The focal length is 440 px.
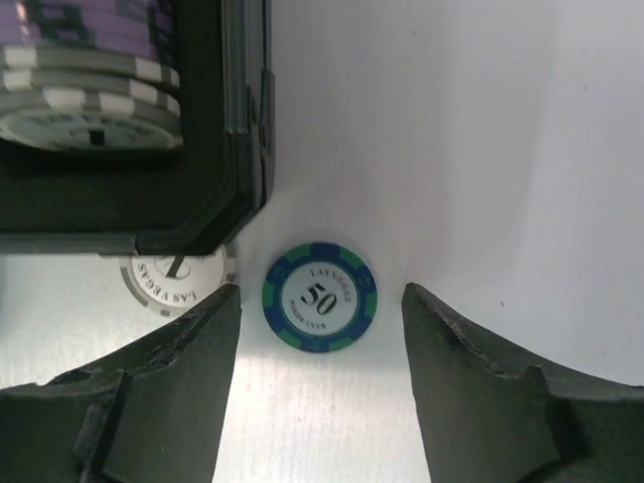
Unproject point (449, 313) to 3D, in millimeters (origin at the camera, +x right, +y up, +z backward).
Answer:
(33, -19, -112)

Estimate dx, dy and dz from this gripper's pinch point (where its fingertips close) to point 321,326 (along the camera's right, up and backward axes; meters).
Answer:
(0.000, -0.013, -0.005)

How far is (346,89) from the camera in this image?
142mm

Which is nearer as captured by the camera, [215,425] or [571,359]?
[215,425]

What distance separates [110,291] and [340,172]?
0.299 ft

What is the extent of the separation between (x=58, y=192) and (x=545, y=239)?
147 mm

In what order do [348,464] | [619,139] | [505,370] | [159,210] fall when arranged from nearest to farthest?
[505,370], [159,210], [619,139], [348,464]

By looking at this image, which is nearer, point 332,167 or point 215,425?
point 215,425

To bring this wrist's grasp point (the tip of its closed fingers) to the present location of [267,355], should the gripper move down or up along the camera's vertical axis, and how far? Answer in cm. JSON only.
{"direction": "down", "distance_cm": 2.4}

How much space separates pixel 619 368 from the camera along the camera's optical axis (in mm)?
157

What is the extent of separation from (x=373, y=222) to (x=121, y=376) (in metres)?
0.10

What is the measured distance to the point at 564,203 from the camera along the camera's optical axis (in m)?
0.15

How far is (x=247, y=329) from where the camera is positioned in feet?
0.51

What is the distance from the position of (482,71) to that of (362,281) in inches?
3.14

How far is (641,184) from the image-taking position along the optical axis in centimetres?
14.6

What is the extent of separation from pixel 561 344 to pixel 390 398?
0.07m

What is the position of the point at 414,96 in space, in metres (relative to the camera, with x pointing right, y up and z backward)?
(0.030, 0.048, -0.142)

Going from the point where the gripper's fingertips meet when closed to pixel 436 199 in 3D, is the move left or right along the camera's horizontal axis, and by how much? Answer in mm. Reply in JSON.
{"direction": "right", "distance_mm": 39}

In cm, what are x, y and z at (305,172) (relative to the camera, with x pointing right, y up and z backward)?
(-0.6, 2.3, -14.6)

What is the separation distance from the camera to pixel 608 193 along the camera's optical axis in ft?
0.48

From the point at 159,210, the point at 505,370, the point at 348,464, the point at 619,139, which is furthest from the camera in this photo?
the point at 348,464

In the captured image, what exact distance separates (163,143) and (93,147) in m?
0.02

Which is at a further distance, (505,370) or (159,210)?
(159,210)

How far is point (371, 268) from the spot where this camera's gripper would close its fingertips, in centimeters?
1.9

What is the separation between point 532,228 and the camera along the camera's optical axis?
14.9 centimetres

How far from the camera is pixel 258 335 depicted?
156 millimetres

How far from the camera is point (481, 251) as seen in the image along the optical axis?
0.493ft
